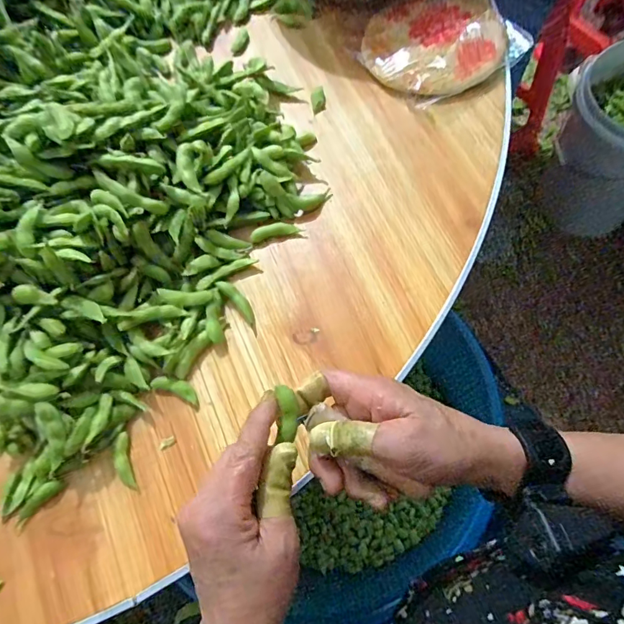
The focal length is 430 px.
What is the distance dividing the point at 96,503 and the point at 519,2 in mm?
1008

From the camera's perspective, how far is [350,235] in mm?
402

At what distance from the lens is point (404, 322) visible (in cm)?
36.2

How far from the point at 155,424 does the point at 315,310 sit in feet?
0.53

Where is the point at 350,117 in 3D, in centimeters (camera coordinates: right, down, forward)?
(4.2, -19.9, 45.9)

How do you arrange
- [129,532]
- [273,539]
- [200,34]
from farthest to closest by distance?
[200,34] → [129,532] → [273,539]

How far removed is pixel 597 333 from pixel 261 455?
110.4cm

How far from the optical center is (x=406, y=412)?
0.826 feet

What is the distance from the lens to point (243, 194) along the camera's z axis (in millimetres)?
407

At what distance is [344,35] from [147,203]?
302 millimetres

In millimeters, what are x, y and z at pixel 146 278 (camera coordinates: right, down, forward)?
(-141, -27, 390)

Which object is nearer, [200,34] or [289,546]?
[289,546]

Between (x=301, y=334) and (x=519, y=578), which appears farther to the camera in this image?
(x=301, y=334)

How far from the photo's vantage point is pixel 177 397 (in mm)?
359

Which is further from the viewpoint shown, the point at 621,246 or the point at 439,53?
the point at 621,246

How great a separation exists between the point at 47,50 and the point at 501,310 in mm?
1061

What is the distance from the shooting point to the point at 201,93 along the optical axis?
18.03 inches

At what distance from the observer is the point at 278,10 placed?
1.755 feet

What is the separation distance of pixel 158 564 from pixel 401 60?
1.686 feet

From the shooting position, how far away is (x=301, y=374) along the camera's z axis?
1.169ft

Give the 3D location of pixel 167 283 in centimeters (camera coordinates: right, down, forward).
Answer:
(-12.5, -2.4, 39.4)

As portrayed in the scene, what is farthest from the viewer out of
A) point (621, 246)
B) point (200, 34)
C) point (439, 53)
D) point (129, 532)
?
point (621, 246)

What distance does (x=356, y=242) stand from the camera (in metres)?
0.40
